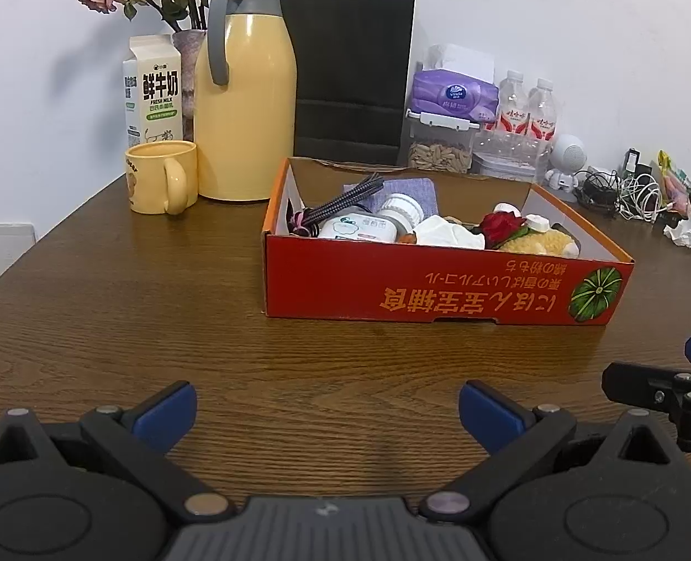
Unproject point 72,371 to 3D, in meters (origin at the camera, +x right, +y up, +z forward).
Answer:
(-0.190, -0.064, 0.238)

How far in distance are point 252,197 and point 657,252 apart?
67.0 centimetres

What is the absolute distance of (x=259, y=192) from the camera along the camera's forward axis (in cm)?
52.8

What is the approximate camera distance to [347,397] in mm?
252

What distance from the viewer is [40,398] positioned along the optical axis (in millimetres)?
211

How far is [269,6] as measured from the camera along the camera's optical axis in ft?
1.43

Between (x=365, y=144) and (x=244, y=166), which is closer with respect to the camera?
(x=244, y=166)

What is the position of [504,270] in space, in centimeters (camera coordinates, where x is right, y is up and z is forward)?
(12.3, 0.8, 30.3)

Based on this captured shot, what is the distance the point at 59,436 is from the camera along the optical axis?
2.90 inches

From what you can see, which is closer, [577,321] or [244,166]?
[577,321]

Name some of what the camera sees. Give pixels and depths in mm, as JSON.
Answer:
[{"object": "black paper bag", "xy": [347, 68], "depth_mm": 580}, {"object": "milk carton", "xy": [153, 90], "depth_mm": 513}, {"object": "yellow thermos", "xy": [246, 100], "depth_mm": 464}, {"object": "yellow mug", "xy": [161, 177], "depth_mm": 450}, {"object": "tabletop", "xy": [110, 311], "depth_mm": 301}]

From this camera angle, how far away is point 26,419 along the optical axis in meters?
0.07

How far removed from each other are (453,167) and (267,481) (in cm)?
57.0

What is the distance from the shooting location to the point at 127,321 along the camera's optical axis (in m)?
0.29

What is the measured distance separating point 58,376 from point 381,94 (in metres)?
0.57

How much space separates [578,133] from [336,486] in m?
0.85

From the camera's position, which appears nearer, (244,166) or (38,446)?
(38,446)

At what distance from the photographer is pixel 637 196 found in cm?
71.3
